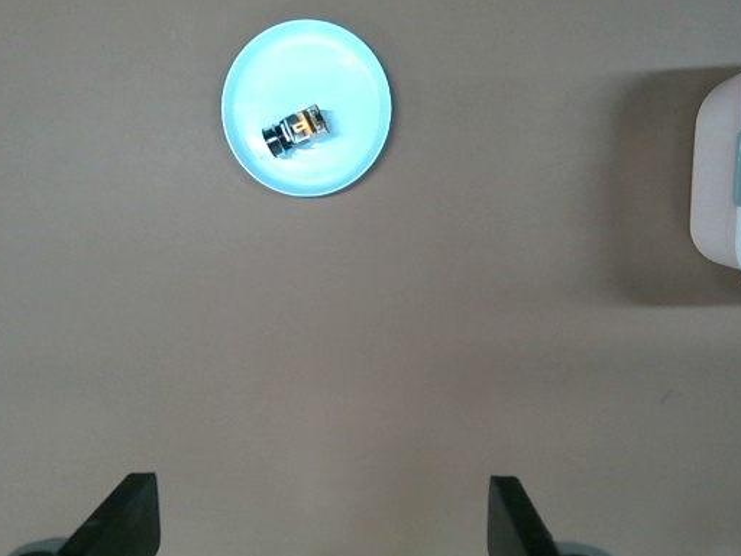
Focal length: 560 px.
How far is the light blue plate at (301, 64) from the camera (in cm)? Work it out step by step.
Actual size ≈ 18.5 cm
Edges: (306, 20), (306, 196)
Size in the image = 196 − 20 = 176 px
Depth = focal length × actual size ÷ size in the image = 560 × 18.5 ÷ 176 = 58.9 cm
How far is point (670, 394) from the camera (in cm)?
65.4
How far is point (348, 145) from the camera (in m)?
0.62
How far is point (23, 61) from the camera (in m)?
0.63
